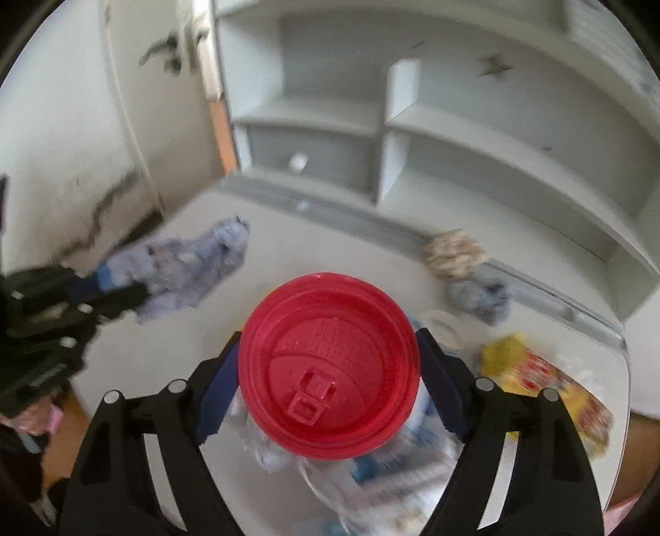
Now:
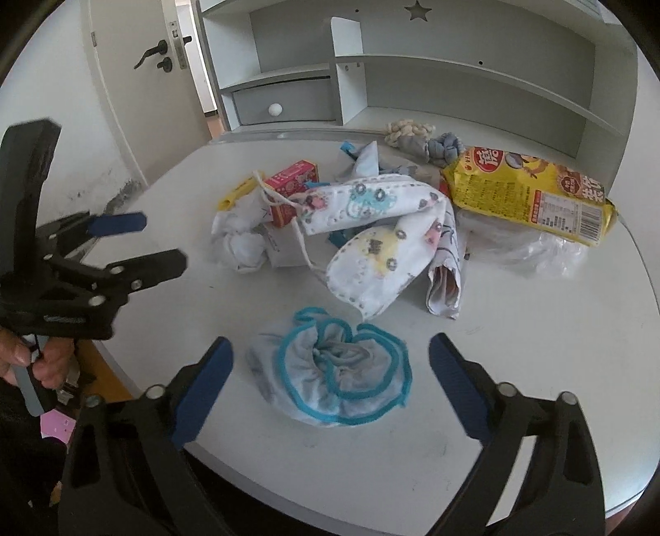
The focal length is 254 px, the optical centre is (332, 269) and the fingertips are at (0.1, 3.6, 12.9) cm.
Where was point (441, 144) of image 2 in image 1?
[489, 295]
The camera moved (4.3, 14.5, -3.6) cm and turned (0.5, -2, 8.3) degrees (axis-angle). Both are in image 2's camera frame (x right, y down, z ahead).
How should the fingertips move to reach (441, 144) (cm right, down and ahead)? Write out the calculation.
Match in image 1: (489, 295)
Lens distortion: too large to triangulate
Estimated depth ≈ 24.2 cm
Right of the camera ≈ 12.3 cm
Down from the camera ≈ -14.1 cm
From the fingertips = (right, down, depth) - fingertips = (12.3, -14.1, 24.2) - (0.1, 3.6, 12.9) = (12.2, -17.7, 11.3) cm
Between the fingers? no
